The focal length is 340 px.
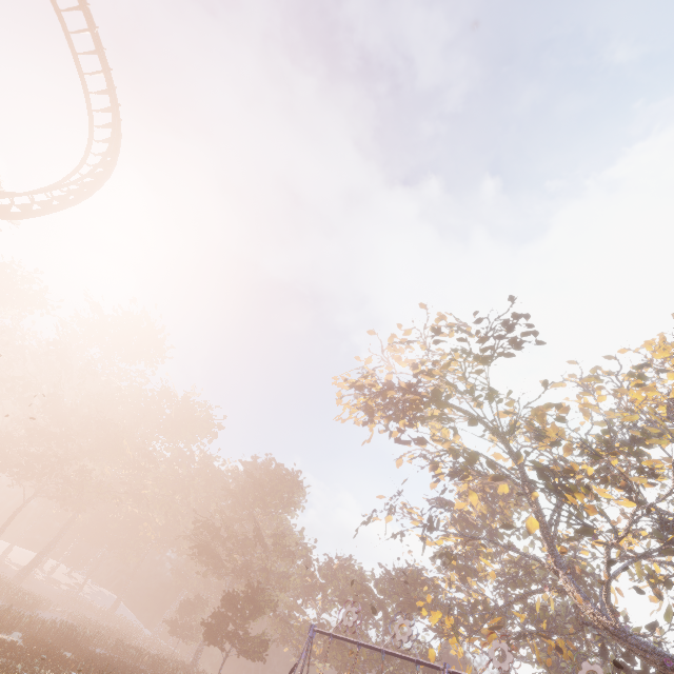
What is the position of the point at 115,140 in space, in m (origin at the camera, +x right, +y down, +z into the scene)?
(-12.86, -11.39, 19.55)

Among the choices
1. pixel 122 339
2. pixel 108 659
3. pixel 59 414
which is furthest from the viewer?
pixel 122 339

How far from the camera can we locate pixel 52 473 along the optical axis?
43844 mm

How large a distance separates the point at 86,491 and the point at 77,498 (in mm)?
6262

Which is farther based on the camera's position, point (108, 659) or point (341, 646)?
point (341, 646)

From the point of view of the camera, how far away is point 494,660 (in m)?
10.9

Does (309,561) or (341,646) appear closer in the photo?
(341,646)

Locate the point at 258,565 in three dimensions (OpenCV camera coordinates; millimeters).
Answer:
(-12179, 35393, 52312)

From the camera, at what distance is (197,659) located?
4278 cm

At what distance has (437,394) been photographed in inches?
915

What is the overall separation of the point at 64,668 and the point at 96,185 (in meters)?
26.6

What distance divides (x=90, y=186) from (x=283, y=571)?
50.6m

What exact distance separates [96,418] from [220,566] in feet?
100

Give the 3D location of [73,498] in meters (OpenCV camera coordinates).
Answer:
(-41.29, 25.30, 52.75)

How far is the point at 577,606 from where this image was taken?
65.3 ft

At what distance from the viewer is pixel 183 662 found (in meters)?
42.0

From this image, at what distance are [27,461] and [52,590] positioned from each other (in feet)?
110

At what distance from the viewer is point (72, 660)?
19.5m

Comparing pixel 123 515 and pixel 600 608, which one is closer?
pixel 600 608

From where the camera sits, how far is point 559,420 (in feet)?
56.9

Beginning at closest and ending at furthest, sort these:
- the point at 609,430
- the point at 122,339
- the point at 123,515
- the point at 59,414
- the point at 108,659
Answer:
the point at 609,430 → the point at 108,659 → the point at 59,414 → the point at 122,339 → the point at 123,515

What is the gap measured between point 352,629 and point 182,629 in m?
23.7

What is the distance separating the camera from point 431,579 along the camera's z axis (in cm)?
4019
